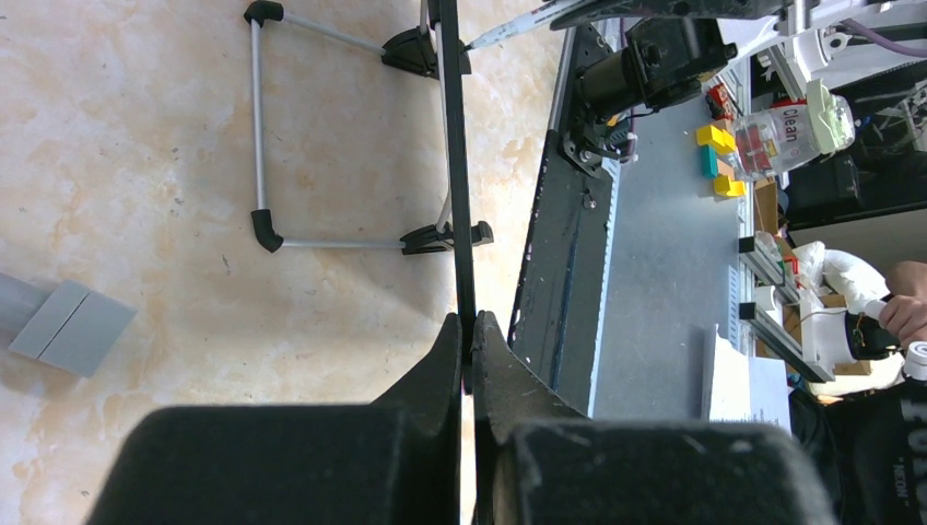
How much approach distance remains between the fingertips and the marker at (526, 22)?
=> It's 20.7 centimetres.
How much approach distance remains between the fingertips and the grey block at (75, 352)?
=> It's 1.3 centimetres.
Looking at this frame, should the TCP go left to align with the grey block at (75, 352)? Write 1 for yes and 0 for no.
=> 1
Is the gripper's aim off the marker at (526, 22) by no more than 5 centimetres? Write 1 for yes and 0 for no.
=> 1
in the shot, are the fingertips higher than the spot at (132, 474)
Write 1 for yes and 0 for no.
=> 1.
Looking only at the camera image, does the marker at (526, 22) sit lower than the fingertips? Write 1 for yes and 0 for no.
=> 0.
